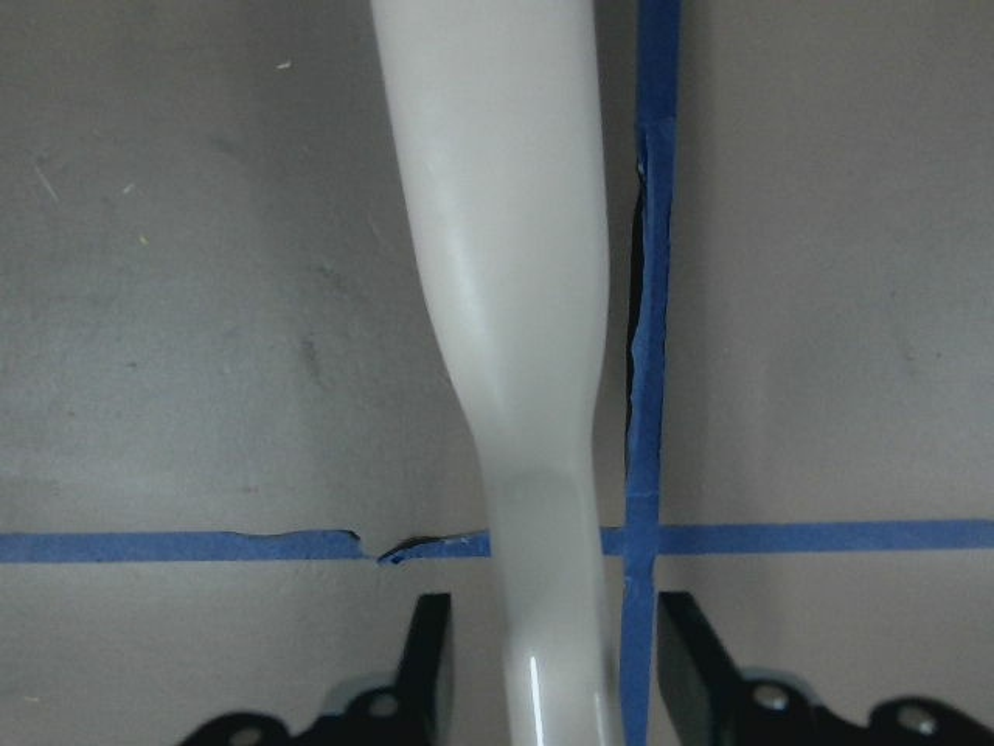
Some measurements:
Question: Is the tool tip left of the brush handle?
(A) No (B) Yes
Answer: A

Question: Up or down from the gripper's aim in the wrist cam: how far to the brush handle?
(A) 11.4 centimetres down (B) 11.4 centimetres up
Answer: B

